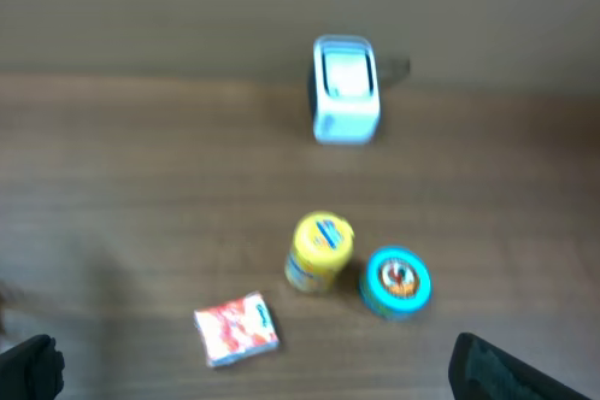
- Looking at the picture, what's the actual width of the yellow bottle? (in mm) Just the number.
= 54
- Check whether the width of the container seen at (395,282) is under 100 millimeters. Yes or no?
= yes
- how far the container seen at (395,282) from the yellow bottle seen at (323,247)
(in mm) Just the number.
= 112
